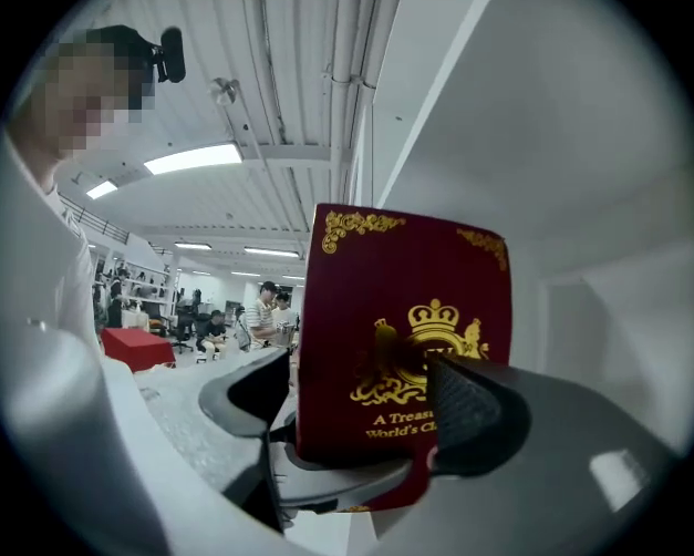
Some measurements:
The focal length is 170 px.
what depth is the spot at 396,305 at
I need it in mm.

About 97 millimeters.

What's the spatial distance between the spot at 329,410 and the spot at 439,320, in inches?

They're about 3 inches apart.

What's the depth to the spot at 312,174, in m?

Depth: 1.72 meters.

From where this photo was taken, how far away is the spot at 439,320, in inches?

That's 4 inches.

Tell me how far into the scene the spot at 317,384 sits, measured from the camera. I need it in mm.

86 millimeters from the camera.

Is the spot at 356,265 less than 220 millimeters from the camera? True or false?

True

